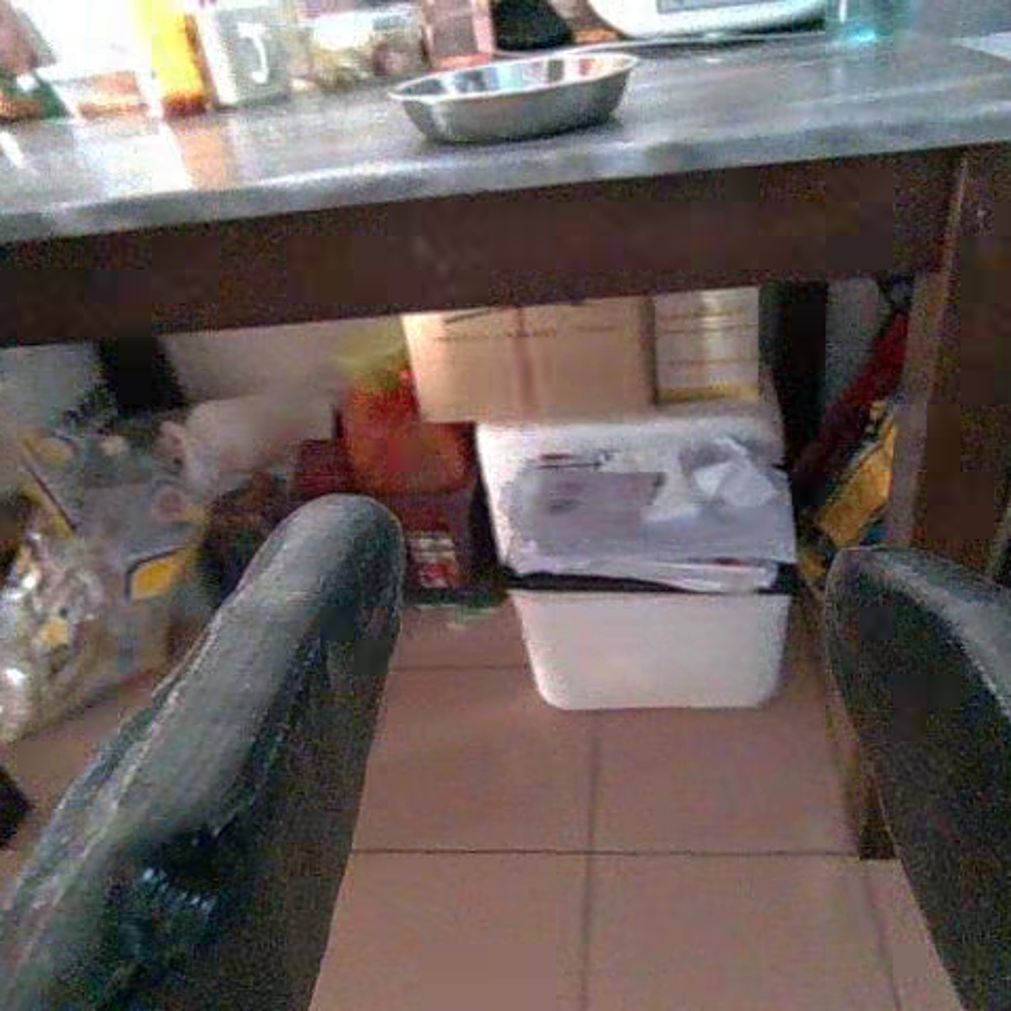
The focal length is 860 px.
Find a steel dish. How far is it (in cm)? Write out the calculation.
Location: (514, 95)
Edges: (405, 112), (627, 84)
Size in the image = √((627 - 405)² + (112 - 84)²) = 224 px
Physical size ≈ 13.3 cm
Depth = focal length · physical size / size in the image = 860 · 13.3 / 224 = 51.1 cm
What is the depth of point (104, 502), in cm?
116.0
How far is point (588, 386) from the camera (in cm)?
108.5
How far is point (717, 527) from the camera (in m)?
0.94
